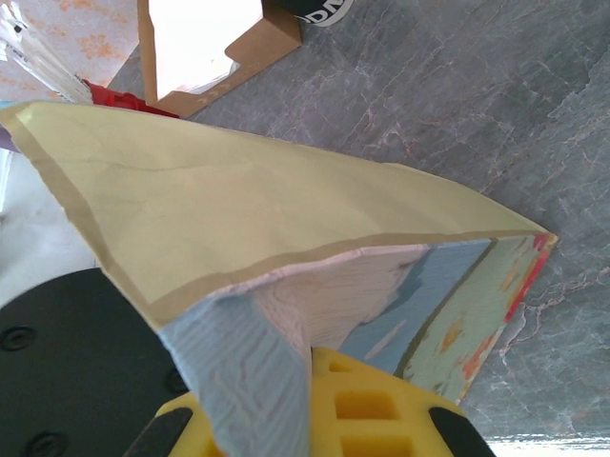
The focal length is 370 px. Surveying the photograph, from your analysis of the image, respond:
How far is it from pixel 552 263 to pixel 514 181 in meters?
0.06

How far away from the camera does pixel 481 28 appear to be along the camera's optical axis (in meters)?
0.28

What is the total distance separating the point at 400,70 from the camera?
31.6 cm

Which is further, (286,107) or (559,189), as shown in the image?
(286,107)

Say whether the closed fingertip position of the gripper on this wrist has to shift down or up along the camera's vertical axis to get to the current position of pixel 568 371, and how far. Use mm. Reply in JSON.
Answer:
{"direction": "down", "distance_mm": 59}

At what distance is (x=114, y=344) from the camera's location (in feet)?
0.29

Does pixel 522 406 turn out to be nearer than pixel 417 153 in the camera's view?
Yes

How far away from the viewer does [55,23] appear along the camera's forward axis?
552 mm

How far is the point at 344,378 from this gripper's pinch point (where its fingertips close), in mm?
22

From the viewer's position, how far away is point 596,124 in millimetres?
234

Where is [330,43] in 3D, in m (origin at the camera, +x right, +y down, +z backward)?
(0.021, -0.178, -0.362)

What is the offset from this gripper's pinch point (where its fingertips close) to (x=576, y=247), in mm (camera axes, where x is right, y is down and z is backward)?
(172, -21, -144)

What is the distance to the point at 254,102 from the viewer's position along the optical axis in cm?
42.4

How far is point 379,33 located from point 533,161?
173 millimetres

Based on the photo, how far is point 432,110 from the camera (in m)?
0.30

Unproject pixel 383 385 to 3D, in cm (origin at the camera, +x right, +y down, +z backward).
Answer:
(1.4, 3.0, -7.0)

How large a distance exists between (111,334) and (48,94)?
2.519 feet

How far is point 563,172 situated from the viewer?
0.24m

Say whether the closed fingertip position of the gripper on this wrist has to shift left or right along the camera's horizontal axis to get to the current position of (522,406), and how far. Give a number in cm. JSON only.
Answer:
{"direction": "right", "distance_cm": 14.6}

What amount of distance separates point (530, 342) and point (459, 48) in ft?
0.73

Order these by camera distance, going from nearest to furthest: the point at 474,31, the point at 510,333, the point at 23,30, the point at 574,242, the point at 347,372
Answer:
the point at 347,372
the point at 574,242
the point at 510,333
the point at 474,31
the point at 23,30

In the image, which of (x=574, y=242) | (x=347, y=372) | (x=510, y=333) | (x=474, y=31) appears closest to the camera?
(x=347, y=372)

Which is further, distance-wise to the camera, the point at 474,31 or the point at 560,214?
the point at 474,31

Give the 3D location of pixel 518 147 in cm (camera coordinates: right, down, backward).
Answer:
(14.7, -5.5, -25.9)

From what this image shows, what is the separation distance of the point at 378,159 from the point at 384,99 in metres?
0.05

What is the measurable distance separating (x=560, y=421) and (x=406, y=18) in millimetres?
323

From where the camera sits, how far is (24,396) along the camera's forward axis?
7.7cm
